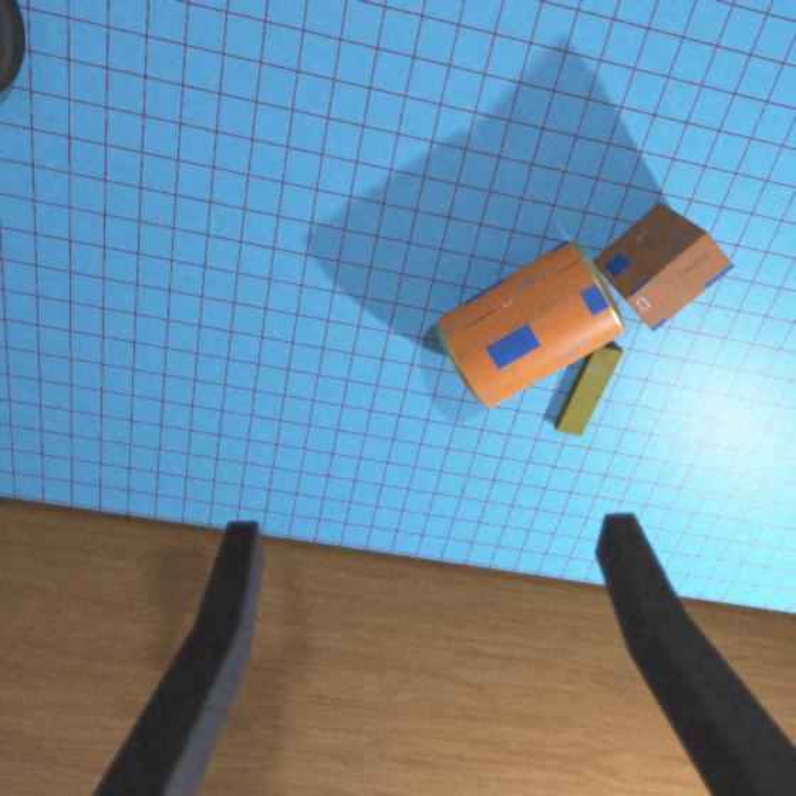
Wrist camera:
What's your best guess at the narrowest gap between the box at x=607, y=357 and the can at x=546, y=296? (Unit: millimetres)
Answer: 25
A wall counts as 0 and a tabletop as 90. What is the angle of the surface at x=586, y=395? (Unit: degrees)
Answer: 90
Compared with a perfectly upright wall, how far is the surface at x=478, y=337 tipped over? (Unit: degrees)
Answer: 49
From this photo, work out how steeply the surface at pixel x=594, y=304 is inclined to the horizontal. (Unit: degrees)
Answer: 10
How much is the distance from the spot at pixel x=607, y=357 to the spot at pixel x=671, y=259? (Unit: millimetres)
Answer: 118
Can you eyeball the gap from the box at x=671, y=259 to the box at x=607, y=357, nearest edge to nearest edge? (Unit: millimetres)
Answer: 41
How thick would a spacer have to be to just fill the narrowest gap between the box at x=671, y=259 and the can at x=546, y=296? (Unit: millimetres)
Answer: 4
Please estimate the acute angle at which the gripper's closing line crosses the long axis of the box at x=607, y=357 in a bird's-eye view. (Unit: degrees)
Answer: 73
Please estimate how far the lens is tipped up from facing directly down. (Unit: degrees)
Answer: 29
